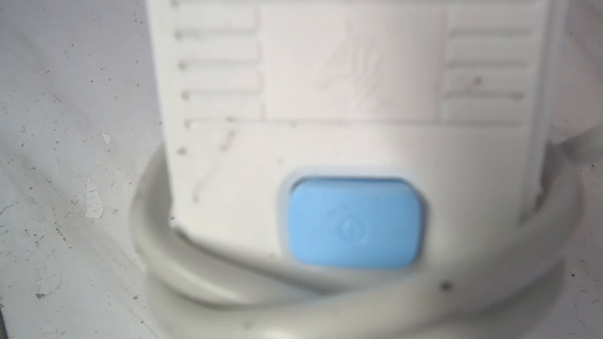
I'd like to know the width of the blue button. Answer in mm. A rough figure will do.

about 14mm

Looking at this picture, how long is the blue button? Answer in mm. A rough figure will do.

about 22mm

distance the power strip at (351, 74) and the blue button at (354, 223)
Answer in mm. A rough figure will do.

about 21mm

